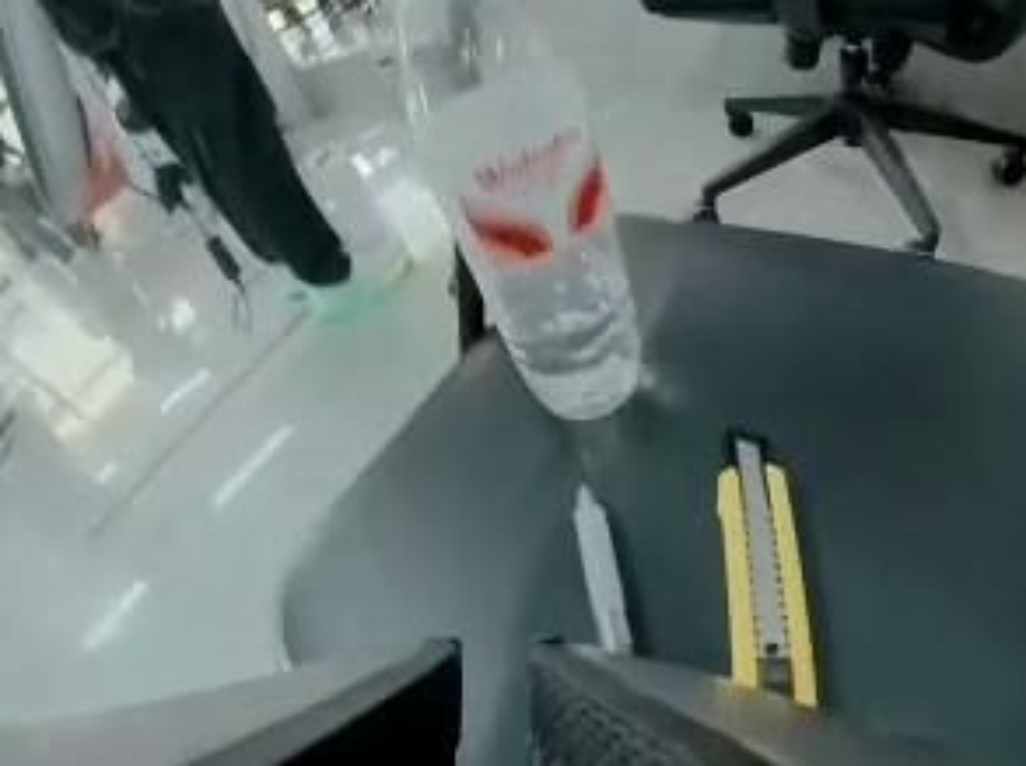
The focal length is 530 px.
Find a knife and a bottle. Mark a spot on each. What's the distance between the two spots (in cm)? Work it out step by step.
Knife: at (761, 568), depth ≈ 18.5 cm
Bottle: at (544, 257), depth ≈ 19.2 cm
Difference across the image ≈ 14.5 cm
Depth difference = 19.2 - 18.5 = 0.7 cm
Distance = sqrt(difference across the image^2 + depth difference^2) = sqrt(14.5^2 + 0.7^2) = 14.5 cm
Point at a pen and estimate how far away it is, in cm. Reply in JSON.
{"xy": [597, 568], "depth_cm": 20.9}
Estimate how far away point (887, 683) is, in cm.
14.7
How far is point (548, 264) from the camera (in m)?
0.194
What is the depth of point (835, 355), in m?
0.238
